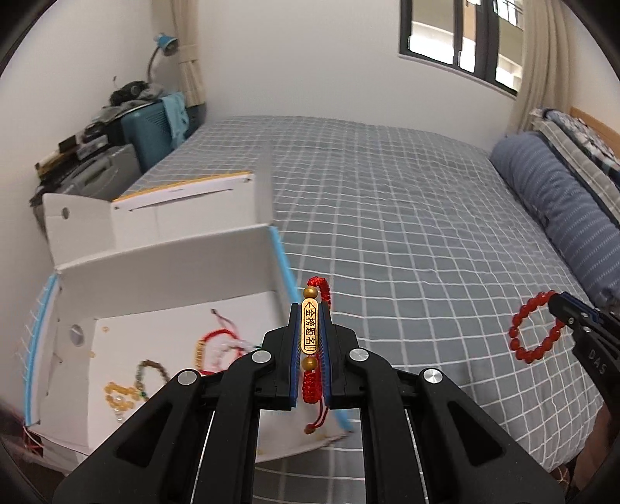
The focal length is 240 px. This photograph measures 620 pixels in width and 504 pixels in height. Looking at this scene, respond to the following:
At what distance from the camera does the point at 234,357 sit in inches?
10.62

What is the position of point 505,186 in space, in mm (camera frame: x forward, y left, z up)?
(754, -873, 302)

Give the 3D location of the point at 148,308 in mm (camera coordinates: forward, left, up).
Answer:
(299, 243, -83)

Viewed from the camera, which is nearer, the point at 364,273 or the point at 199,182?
the point at 364,273

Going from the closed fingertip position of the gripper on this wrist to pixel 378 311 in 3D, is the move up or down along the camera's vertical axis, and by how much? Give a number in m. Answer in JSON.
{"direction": "down", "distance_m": 0.048}

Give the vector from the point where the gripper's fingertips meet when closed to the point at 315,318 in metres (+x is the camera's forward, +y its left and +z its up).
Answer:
(-0.019, -0.004, 0.004)

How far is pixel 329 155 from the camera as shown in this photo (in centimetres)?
80.5

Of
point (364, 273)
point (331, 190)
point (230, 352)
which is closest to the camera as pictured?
point (230, 352)

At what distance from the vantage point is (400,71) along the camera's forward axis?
811 millimetres

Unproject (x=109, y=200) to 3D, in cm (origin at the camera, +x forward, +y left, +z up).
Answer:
(61.1, 70.5, 19.1)

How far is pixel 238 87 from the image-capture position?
95.5 cm

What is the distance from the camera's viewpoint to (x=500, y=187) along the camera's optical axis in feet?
2.45

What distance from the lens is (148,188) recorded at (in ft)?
2.11

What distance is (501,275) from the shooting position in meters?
0.39

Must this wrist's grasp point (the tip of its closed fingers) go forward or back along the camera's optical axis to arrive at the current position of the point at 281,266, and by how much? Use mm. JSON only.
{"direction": "forward", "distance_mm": 103}

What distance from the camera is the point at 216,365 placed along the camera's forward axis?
25.9 cm

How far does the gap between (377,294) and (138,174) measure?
3.153 ft

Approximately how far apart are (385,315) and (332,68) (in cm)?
109.6

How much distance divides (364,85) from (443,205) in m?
0.73

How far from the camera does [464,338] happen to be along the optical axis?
286 mm

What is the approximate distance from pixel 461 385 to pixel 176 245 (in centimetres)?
40.7

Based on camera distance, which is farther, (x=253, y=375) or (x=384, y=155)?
(x=384, y=155)

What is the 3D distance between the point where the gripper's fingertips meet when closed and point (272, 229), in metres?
0.16

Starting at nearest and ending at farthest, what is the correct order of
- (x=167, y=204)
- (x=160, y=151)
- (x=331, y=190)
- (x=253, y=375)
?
(x=253, y=375) → (x=167, y=204) → (x=331, y=190) → (x=160, y=151)

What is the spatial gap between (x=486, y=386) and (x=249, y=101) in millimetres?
1361

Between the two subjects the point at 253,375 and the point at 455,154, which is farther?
the point at 455,154

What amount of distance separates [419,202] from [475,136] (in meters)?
0.83
